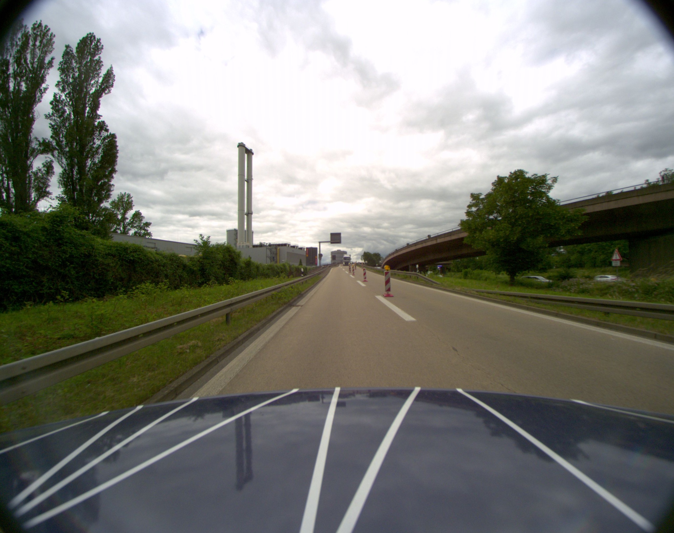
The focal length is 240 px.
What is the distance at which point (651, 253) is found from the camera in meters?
21.6

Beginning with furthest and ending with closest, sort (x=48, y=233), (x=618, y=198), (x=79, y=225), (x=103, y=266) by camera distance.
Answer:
(x=618, y=198) > (x=103, y=266) > (x=79, y=225) > (x=48, y=233)

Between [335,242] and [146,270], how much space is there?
165 feet

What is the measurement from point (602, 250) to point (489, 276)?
4767 cm

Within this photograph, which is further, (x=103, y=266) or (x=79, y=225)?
(x=103, y=266)

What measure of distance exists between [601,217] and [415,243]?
22989mm

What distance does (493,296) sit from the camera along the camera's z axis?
9.70 metres

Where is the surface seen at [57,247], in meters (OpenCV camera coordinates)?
(-9.46, -0.73, 7.96)

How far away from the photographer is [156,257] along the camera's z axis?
12.2 meters

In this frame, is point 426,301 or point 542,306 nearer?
point 542,306

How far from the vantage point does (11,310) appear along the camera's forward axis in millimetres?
6876

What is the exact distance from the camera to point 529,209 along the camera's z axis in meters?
13.9

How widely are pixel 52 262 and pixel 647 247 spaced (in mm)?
40502

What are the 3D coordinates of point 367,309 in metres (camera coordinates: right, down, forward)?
(1.12, 1.52, 9.03)

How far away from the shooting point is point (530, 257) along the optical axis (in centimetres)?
1470

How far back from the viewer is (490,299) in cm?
957

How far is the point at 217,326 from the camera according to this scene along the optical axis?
6.06 metres

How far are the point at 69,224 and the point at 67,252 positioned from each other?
3.11 feet

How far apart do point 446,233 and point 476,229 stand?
764 inches

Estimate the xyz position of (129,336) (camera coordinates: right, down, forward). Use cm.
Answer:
(-453, 144, 512)

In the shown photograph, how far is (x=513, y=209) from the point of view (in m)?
16.0

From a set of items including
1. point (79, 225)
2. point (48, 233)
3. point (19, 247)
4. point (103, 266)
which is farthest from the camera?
point (103, 266)

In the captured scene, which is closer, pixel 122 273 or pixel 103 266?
pixel 103 266
